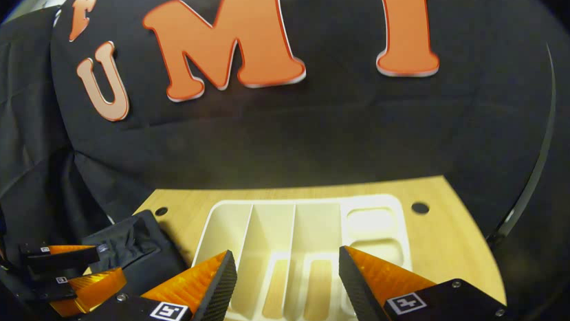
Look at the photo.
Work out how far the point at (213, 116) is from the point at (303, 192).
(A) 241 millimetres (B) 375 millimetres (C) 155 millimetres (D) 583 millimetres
B

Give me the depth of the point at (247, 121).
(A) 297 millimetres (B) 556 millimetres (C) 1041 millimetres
B

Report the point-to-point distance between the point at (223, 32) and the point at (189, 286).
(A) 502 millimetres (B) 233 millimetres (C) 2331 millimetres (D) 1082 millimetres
A

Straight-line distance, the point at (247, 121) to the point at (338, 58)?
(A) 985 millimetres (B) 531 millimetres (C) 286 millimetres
C

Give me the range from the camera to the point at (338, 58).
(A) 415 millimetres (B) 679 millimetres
A

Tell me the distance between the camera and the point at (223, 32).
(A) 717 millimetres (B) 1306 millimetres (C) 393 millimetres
C

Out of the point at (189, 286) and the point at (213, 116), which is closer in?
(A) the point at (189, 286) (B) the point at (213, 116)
A

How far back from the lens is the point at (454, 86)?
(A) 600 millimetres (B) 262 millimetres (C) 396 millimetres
C

